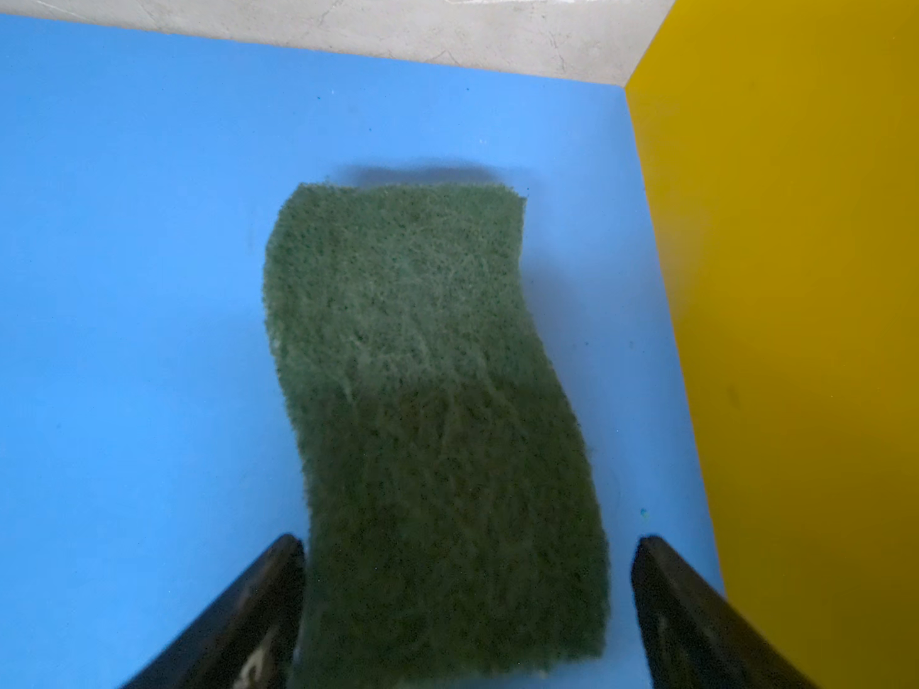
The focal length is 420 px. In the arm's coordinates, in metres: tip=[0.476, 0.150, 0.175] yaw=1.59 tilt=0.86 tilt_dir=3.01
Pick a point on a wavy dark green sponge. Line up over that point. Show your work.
Wavy dark green sponge: pixel (418, 359)
Spot straight below the gripper: (468, 554)
Error right in the image ≈ -0.013 m
Error up in the image ≈ 0.039 m
Image right, in the arm's axes = (cos(yaw), sin(yaw)) = (cos(1.59), sin(1.59)) = (-0.019, 1.000)
Image up, in the arm's axes = (-sin(yaw), cos(yaw)) = (-1.000, -0.019)
Move = error right · image right + error up · image up = -0.013 · (-0.019, 1.000) + 0.039 · (-1.000, -0.019) = (-0.039, -0.014) m
Target = tip + move = (0.476, 0.150) + (-0.039, -0.014) = (0.437, 0.136) m
Distance to move = √((-0.039)² + (-0.014)²) = 0.041 m
Lined up already (within 0.02 m)? 0.041 ≥ 0.02, so no
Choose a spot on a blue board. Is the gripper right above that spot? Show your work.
Blue board: pixel (91, 326)
Spot straight below the gripper: (468, 554)
Error right in the image ≈ -0.099 m
Error up in the image ≈ 0.051 m
Image right, in the arm's axes = (cos(yaw), sin(yaw)) = (cos(1.59), sin(1.59)) = (-0.019, 1.000)
Image up, in the arm's axes = (-sin(yaw), cos(yaw)) = (-1.000, -0.019)
Move = error right · image right + error up · image up = -0.099 · (-0.019, 1.000) + 0.051 · (-1.000, -0.019) = (-0.049, -0.100) m
Target = tip + move = (0.476, 0.150) + (-0.049, -0.100) = (0.427, 0.050) m
Distance to move = √((-0.049)² + (-0.100)²) = 0.111 m
Lined up (within 0.02 m)? 0.111 ≥ 0.02, so no
